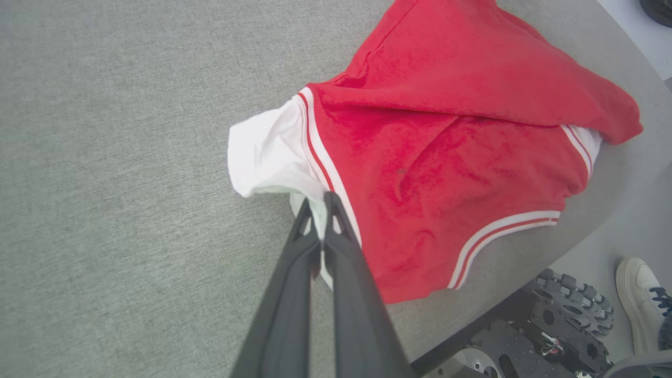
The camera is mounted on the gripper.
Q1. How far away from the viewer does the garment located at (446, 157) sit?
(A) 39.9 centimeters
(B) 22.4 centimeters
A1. B

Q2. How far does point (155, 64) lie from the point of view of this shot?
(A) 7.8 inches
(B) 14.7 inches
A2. A

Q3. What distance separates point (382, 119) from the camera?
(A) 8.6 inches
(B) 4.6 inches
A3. A

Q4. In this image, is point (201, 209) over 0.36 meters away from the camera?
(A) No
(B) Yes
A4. A

